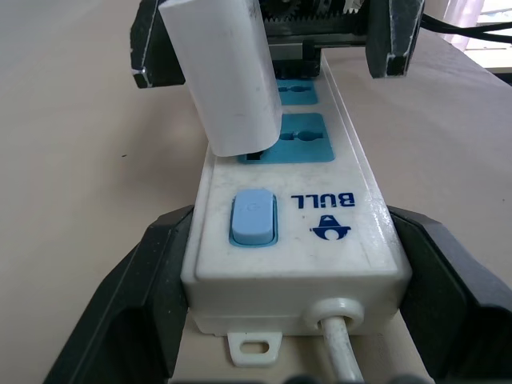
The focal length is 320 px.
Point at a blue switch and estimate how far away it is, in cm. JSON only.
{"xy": [253, 216], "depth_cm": 8.5}
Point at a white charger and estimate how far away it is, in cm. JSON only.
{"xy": [227, 77], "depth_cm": 8.2}
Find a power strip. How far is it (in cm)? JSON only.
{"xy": [300, 240], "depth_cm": 8.3}
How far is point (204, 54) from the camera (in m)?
0.08
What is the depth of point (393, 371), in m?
0.09
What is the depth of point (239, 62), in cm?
8.0
